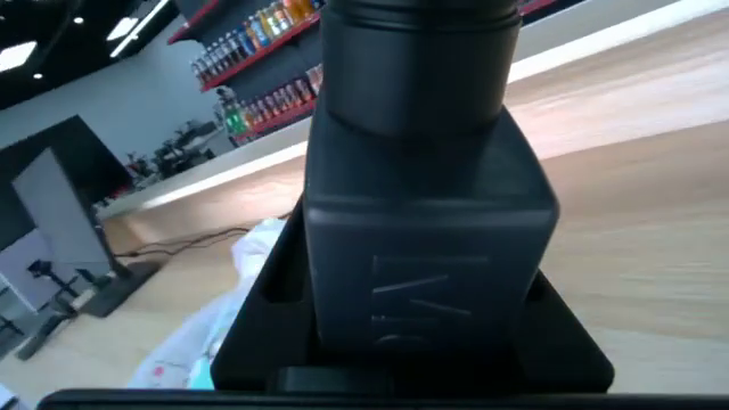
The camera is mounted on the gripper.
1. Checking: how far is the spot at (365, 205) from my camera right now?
5.4 cm
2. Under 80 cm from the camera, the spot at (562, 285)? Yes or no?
yes
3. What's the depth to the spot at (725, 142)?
37.9 cm
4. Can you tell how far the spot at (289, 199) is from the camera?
81.5 cm
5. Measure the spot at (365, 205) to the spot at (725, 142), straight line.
49.9 cm
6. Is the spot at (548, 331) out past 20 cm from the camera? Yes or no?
no
